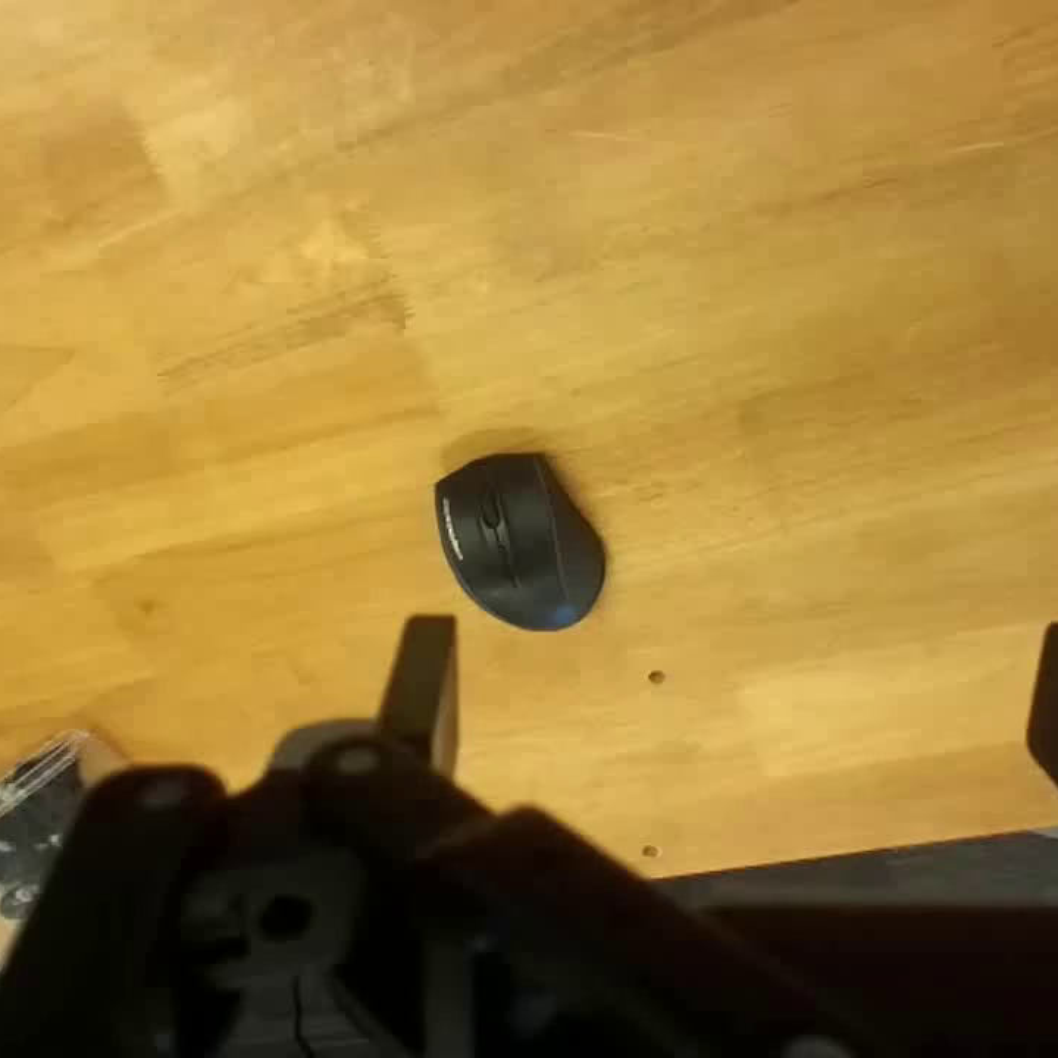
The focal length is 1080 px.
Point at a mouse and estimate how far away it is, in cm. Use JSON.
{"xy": [523, 548], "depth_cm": 51.5}
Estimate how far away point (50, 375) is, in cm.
53.0
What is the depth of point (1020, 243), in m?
0.44
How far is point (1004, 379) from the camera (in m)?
0.47
